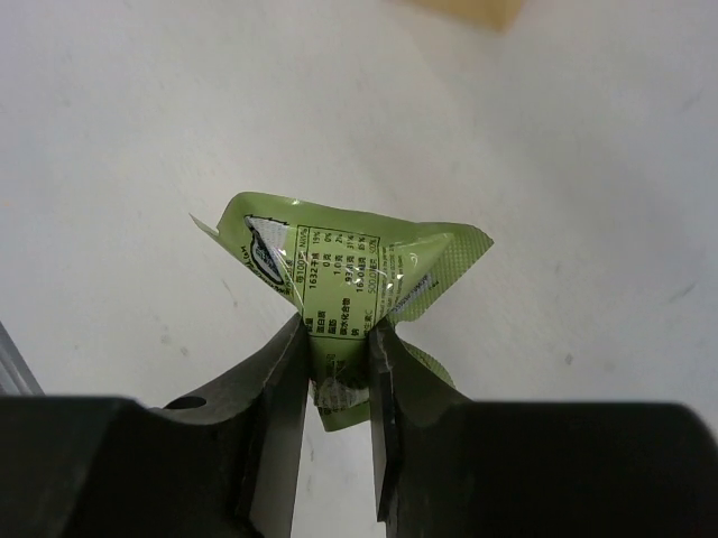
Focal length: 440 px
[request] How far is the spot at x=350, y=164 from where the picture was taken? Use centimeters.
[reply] I'd estimate 27.4 cm.
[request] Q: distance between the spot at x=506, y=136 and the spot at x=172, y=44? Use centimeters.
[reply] About 22.9 cm apart.
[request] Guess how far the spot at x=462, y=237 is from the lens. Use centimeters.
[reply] Roughly 13.0 cm from the viewpoint.
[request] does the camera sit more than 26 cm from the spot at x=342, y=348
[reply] nope
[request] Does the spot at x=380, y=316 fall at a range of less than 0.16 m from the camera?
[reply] yep
